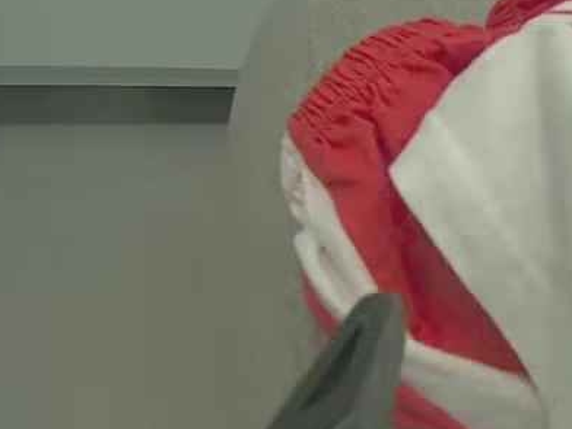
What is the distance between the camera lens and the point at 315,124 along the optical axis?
0.206 m

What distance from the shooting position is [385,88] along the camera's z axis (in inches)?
7.94

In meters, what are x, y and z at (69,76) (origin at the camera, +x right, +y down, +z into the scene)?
(-0.187, -0.124, 0.745)

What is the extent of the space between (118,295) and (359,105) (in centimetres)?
48.2

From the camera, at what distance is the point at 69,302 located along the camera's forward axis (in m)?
0.646

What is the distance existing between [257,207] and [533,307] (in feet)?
0.551

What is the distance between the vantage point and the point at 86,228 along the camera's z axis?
70.2 cm

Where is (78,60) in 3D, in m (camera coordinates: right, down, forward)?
(-0.177, -0.137, 0.735)

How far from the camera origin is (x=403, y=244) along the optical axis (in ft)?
0.614

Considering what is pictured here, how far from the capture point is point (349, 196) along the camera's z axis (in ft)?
0.636

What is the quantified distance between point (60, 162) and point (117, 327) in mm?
204

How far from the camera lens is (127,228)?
702 mm

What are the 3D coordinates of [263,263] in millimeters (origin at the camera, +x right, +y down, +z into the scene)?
(-7, 18, 277)

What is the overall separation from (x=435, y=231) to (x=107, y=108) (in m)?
0.684

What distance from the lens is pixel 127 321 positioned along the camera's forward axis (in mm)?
631

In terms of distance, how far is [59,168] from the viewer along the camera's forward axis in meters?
0.756
